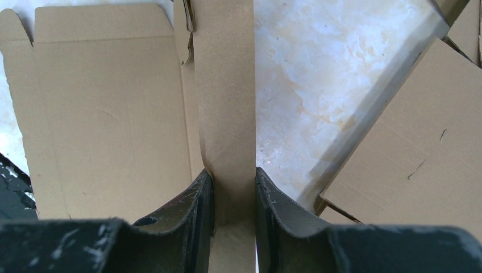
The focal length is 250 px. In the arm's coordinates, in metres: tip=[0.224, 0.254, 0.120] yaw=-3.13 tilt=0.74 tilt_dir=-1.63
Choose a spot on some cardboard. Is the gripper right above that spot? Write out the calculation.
Cardboard: pixel (407, 179)
Where the gripper would land: (234, 172)
Gap right in the picture ≈ 0.170 m
Gap up in the picture ≈ -0.028 m
Picture right, in the arm's axes = (cos(yaw), sin(yaw)) = (cos(-3.13), sin(-3.13)) = (-1.000, -0.012)
Picture up, in the arm's axes = (-sin(yaw), cos(yaw)) = (0.012, -1.000)
Move = gap right · picture right + gap up · picture up = 0.170 · (-1.000, -0.012) + (-0.028) · (0.012, -1.000) = (-0.170, 0.026) m
Goal = tip + move = (0.224, 0.254) + (-0.170, 0.026) = (0.054, 0.280) m
Length of the move = √((-0.170)² + 0.026²) = 0.172 m
Lined up (within 0.02 m)? 0.172 ≥ 0.02, so no
